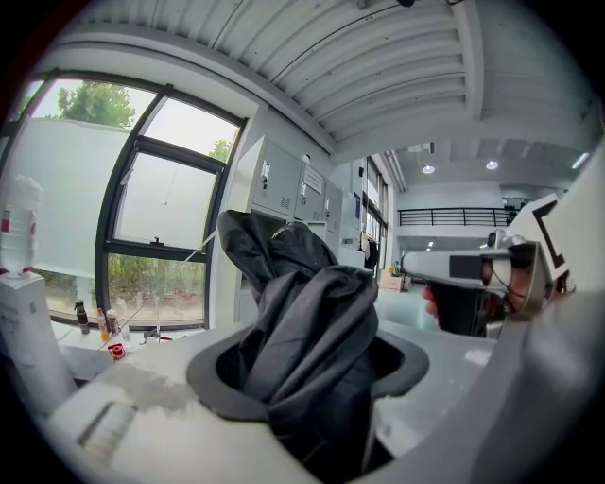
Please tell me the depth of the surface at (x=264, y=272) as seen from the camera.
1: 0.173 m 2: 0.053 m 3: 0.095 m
3: 0.095 m
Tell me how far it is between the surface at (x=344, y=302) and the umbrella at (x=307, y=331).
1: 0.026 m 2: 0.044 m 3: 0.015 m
1: 0.026 m
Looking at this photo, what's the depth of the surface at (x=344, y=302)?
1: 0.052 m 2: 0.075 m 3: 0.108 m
2: 0.075 m
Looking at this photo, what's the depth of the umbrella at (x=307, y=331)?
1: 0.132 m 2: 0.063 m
2: 0.063 m
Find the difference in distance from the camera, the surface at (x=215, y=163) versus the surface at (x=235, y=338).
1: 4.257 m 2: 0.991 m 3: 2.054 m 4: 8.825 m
2: 0.991 m
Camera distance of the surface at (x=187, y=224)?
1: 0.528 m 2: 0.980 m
2: 0.980 m
